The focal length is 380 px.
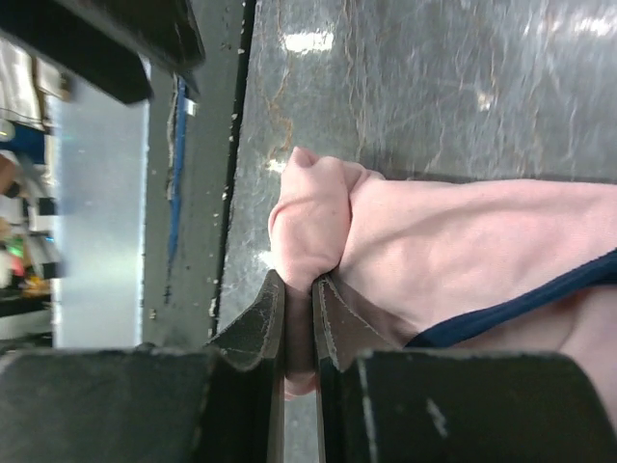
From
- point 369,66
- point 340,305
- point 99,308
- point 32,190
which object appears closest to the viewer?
point 340,305

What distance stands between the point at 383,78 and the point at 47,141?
0.646 m

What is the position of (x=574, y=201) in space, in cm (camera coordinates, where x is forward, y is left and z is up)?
(8.6, -6.2, 0.7)

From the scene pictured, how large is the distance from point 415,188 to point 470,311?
3.8cm

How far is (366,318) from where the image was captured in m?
0.124

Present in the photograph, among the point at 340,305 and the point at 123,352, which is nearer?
the point at 123,352

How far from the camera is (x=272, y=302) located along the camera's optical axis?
0.111 m

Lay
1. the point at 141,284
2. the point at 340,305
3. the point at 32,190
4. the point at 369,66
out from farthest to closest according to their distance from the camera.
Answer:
the point at 32,190
the point at 141,284
the point at 369,66
the point at 340,305

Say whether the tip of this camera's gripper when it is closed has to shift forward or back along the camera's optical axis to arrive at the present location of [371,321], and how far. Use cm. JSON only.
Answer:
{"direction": "back", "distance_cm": 2.6}

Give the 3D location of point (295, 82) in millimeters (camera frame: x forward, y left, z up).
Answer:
(164, 5, 65)

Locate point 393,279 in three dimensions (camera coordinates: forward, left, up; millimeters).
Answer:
(117, -27, -15)

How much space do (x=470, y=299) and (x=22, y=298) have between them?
448.0cm

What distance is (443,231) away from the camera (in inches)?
4.19

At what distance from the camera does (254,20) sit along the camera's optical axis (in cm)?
18.1

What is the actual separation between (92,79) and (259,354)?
0.123 metres

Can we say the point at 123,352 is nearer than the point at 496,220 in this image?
Yes

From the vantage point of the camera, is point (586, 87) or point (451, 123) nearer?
point (586, 87)

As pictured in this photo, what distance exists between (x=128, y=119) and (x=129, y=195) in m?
0.064

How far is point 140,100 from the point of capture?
5.85 inches

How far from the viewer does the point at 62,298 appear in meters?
0.624

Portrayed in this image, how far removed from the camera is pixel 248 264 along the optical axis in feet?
0.666

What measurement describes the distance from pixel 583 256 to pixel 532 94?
43mm

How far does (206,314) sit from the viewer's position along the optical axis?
24.2cm

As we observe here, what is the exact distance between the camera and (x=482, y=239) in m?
0.100

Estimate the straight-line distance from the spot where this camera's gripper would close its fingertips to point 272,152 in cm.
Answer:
6.7

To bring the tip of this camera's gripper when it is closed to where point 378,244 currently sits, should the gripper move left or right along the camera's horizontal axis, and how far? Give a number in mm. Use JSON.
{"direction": "right", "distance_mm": 24}

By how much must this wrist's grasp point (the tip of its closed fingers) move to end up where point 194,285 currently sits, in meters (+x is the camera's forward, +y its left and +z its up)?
(0.102, 0.073, -0.014)
